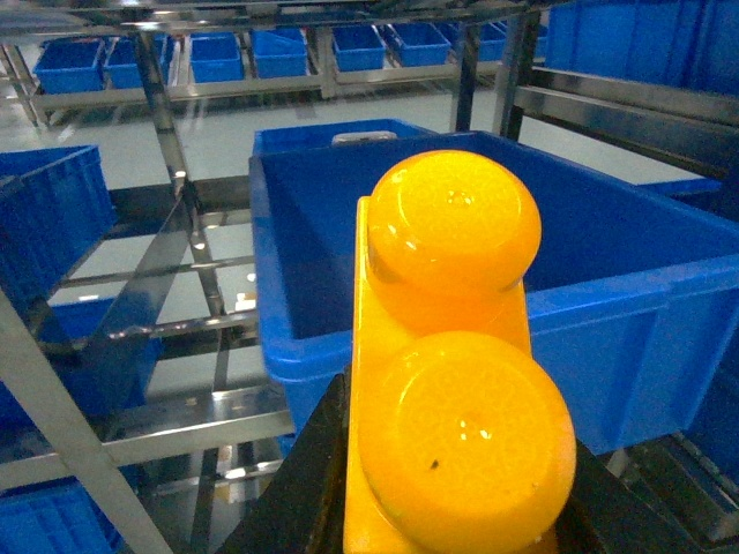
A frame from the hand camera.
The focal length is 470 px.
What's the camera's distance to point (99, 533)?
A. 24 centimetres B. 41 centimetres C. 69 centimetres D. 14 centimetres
C
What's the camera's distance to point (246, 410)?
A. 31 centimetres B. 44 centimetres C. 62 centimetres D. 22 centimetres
B
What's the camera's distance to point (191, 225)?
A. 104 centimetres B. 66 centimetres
A
